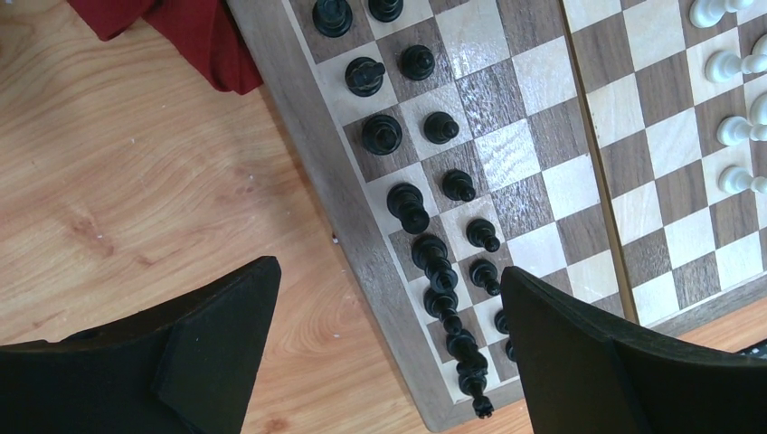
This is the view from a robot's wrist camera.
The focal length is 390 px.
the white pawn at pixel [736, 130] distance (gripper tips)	20.6 centimeters.
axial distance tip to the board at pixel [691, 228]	6.6 centimeters.
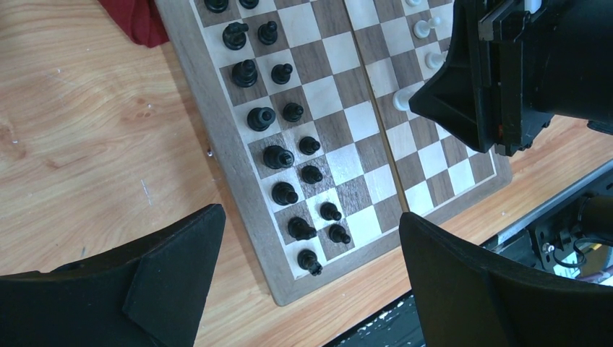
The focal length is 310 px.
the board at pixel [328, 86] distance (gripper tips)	15.3 centimeters.
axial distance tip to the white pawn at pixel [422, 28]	21.2 centimeters.
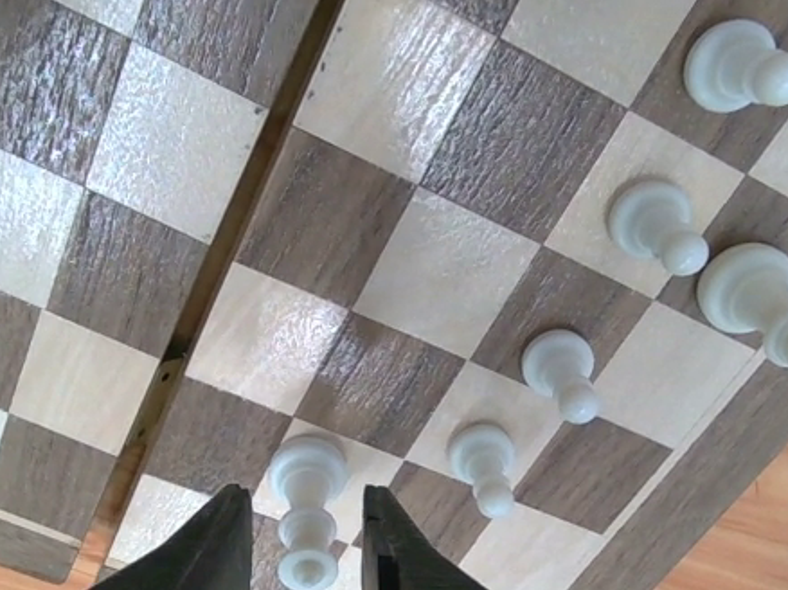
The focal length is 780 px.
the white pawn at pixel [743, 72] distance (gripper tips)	11.3 centimeters.
